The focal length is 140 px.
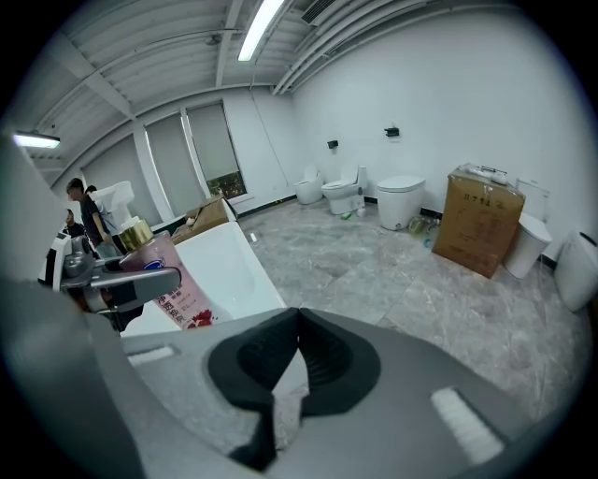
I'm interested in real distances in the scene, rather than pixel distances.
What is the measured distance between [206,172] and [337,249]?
298.5 cm

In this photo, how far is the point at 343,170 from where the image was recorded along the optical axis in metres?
2.101

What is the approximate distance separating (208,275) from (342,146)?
2.755 meters

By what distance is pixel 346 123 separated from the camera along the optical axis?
1.937 m

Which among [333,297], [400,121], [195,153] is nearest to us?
[333,297]

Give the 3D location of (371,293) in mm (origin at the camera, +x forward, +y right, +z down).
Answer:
(853, 479, 365)

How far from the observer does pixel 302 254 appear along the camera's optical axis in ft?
4.571

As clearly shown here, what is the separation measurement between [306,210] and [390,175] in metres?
1.519

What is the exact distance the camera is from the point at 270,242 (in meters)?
1.762

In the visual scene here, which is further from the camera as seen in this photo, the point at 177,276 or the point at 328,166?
the point at 328,166

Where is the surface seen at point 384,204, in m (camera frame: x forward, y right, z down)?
(1.333, 0.888, -0.358)

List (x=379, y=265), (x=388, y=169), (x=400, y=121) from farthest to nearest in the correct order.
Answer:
(x=388, y=169) > (x=400, y=121) > (x=379, y=265)

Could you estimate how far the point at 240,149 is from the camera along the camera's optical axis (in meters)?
2.619

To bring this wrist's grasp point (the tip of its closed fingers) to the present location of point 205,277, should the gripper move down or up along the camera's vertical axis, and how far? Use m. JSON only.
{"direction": "down", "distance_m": 0.149}

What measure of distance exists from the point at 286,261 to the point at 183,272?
1220 millimetres

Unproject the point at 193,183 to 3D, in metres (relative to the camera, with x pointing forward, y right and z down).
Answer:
(2.436, -2.194, -1.139)

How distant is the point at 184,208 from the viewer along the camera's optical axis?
248.8 cm

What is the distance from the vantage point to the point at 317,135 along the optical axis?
2.599 meters

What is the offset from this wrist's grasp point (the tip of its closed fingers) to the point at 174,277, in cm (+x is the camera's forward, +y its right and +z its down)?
(2.6, -14.1, -0.7)

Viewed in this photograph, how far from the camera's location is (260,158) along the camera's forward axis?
2.873 m

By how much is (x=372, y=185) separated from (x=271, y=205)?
227.0 centimetres

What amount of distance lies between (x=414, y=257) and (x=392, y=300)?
51.4 centimetres

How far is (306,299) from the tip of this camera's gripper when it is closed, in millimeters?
902

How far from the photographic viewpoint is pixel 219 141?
239.8 centimetres

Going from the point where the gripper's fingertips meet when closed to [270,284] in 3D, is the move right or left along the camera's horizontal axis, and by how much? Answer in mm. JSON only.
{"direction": "left", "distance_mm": 59}

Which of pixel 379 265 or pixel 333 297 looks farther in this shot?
pixel 379 265

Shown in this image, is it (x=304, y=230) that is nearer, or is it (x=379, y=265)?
(x=379, y=265)
